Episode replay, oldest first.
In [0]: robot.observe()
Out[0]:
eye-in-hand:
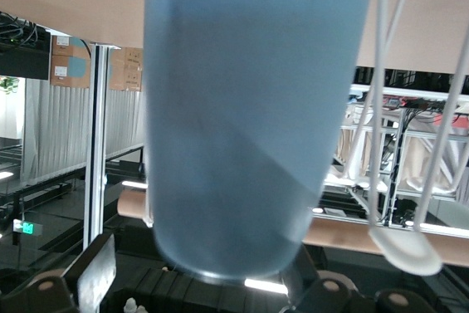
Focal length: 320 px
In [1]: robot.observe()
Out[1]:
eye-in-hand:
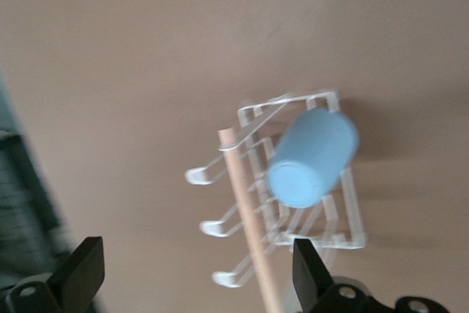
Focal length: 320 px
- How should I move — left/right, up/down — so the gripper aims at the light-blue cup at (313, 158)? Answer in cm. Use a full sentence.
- Pointing the fingers straight at the light-blue cup at (313, 158) calls for a shift of 9.5 cm right and 3.1 cm up.
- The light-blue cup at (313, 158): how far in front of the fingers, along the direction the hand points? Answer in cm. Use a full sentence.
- The light-blue cup at (313, 158) lies ahead of the gripper tips, along the gripper axis, by 12.6 cm.
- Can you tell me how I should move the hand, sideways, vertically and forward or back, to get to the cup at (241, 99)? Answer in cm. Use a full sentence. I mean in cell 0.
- I can touch the cup at (241, 99) with my fingertips by moving 1.8 cm right, 7.9 cm up and 4.7 cm back.
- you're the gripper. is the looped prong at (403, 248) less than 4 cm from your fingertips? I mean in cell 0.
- no
